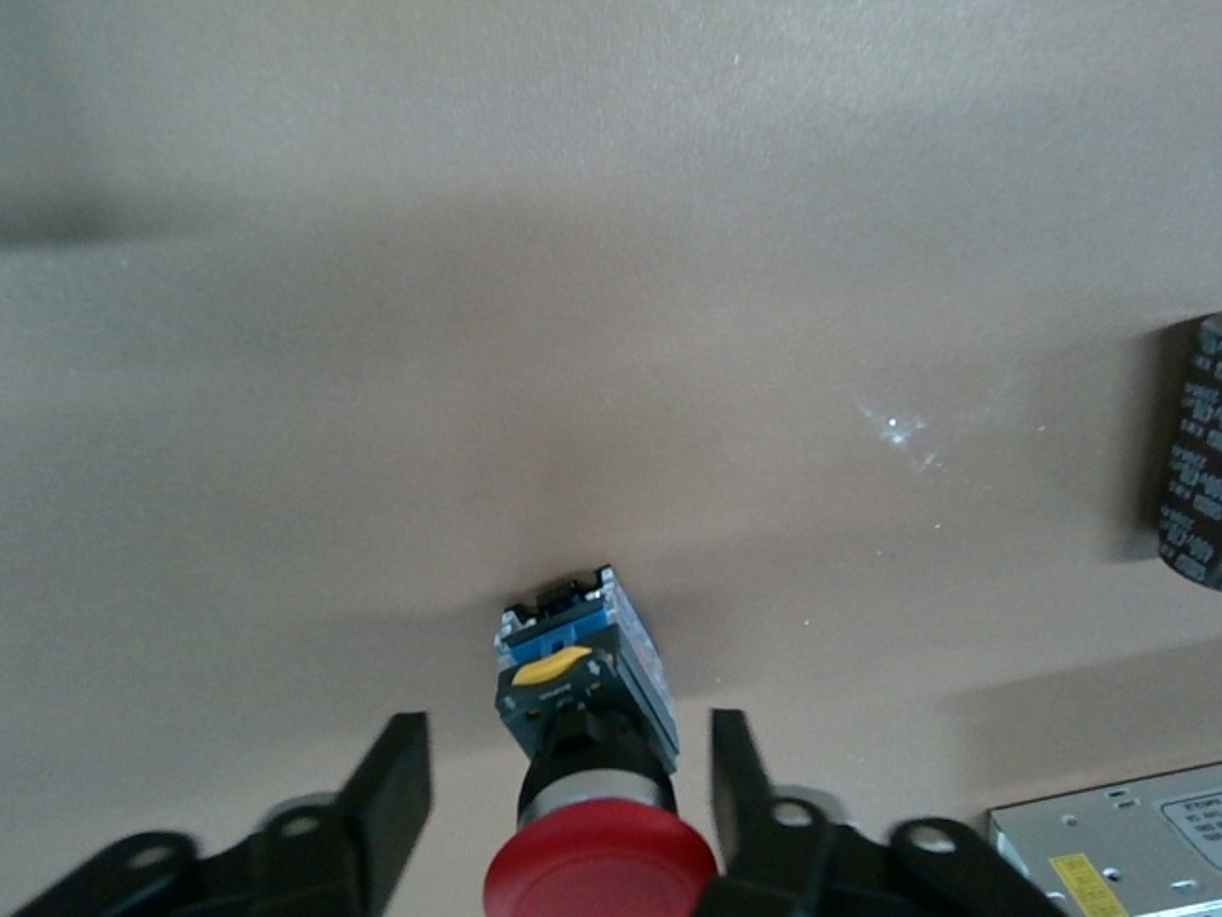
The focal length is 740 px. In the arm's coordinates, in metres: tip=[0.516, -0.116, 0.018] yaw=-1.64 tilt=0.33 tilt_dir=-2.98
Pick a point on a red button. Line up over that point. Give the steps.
Red button: pixel (604, 858)
Spot straight below the gripper: (567, 670)
Offset right in the picture ≈ 0.005 m
Offset up in the picture ≈ 0.025 m (as if seen from straight overhead; perspective puts the point's pixel below the landing spot)
Picture right, in the arm's axes = (cos(yaw), sin(yaw)) = (cos(-1.64), sin(-1.64)) = (-0.069, -0.998)
Picture up, in the arm's axes = (-sin(yaw), cos(yaw)) = (0.998, -0.069)
Move = offset right × picture right + offset up × picture up = 0.005 × (-0.069, -0.998) + 0.025 × (0.998, -0.069) = (0.025, -0.007) m
Goal = tip + move = (0.516, -0.116) + (0.025, -0.007) = (0.541, -0.123) m
Length of the move = √(0.025² + (-0.007)²) = 0.026 m
Lined up before moving (within 0.02 m)? 0.026 ≥ 0.02, so no
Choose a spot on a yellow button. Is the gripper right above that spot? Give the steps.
Yellow button: pixel (537, 673)
Spot straight below the gripper: (567, 670)
Offset right in the picture ≈ -0.006 m
Offset up in the picture ≈ 0.028 m
Picture right, in the arm's axes = (cos(yaw), sin(yaw)) = (cos(-1.64), sin(-1.64)) = (-0.069, -0.998)
Picture up, in the arm's axes = (-sin(yaw), cos(yaw)) = (0.998, -0.069)
Move = offset right × picture right + offset up × picture up = -0.006 × (-0.069, -0.998) + 0.028 × (0.998, -0.069) = (0.028, 0.004) m
Goal = tip + move = (0.516, -0.116) + (0.028, 0.004) = (0.544, -0.112) m
Length of the move = √(0.028² + 0.004²) = 0.028 m
Lined up (within 0.02 m)? 0.028 ≥ 0.02, so no
